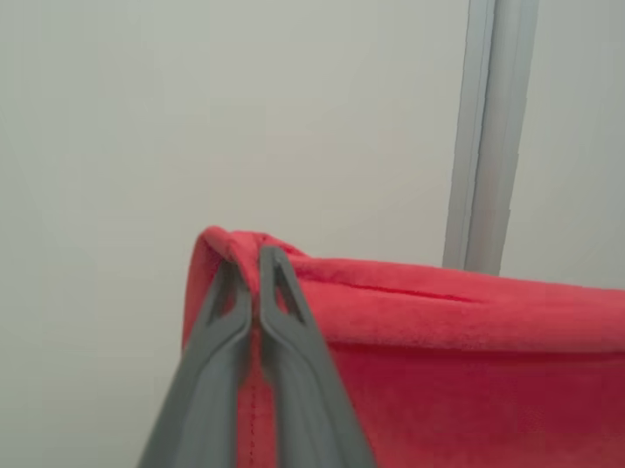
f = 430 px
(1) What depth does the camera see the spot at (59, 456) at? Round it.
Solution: approx. 39 cm
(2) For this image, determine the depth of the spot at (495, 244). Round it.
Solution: approx. 46 cm
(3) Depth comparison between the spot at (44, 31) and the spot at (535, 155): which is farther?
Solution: the spot at (535, 155)
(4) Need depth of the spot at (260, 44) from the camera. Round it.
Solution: approx. 35 cm
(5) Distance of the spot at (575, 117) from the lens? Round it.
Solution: approx. 44 cm
